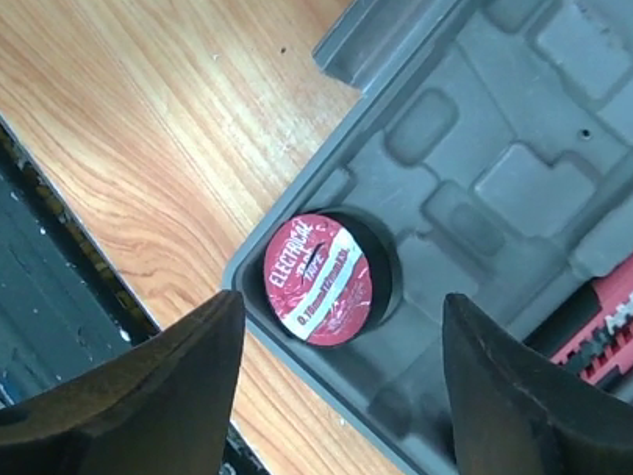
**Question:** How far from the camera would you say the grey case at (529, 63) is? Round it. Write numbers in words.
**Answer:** seventeen centimetres

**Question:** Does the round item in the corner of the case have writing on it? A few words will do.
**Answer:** Yes, it has printed text

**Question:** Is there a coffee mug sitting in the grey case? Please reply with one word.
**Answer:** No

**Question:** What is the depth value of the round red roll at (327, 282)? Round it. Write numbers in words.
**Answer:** nineteen centimetres

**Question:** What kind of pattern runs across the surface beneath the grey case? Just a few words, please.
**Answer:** Wood grain streaks

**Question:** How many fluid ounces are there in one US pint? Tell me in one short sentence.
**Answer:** There are 16 US fluid ounces in one US pint.

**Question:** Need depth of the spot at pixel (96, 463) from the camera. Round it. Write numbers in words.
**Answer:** seven centimetres

